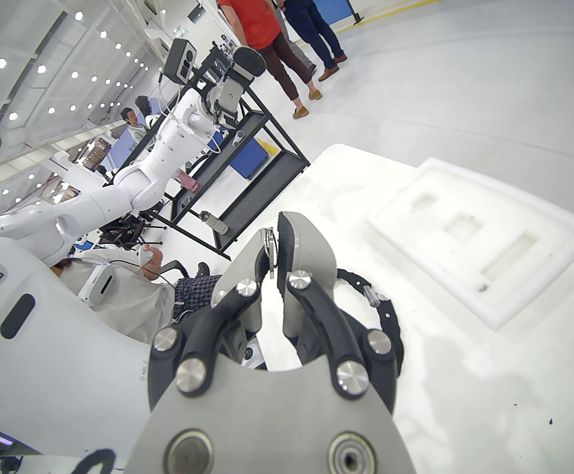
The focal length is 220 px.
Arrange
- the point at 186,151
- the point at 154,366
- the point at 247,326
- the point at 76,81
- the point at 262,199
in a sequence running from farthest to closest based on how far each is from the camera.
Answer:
the point at 76,81 > the point at 262,199 > the point at 186,151 > the point at 247,326 > the point at 154,366

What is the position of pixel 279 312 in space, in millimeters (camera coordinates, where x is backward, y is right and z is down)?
(-559, -5, 227)

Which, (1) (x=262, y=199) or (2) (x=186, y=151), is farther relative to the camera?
(1) (x=262, y=199)

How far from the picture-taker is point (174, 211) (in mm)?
1280

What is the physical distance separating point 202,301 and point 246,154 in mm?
1723

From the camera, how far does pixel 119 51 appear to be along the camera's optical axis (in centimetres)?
460.5

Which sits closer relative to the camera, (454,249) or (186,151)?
(454,249)

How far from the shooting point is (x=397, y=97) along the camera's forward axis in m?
1.61

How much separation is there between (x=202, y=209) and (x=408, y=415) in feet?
9.63

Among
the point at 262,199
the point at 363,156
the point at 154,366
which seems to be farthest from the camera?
the point at 262,199

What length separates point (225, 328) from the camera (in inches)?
2.82

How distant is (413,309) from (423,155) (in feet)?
3.76

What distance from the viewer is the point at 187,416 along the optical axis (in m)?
0.05

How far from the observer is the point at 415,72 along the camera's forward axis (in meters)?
1.63

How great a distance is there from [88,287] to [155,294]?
0.791ft

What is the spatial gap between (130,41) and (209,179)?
628.8 centimetres

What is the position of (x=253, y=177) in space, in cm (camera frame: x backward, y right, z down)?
(-242.3, -32.2, -55.6)

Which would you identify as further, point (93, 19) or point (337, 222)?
point (93, 19)

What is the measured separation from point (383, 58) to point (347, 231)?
241.0 cm

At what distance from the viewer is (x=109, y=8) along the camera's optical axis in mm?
3427

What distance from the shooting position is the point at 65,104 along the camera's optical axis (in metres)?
4.24

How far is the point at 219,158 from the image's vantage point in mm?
1222

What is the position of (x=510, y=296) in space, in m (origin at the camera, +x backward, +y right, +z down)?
(-0.275, 0.327, 0.101)
